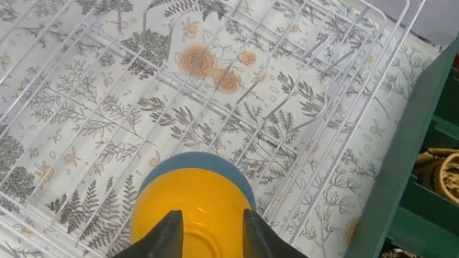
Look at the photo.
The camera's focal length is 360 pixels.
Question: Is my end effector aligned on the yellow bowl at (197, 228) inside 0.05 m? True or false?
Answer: False

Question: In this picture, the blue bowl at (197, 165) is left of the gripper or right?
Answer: left

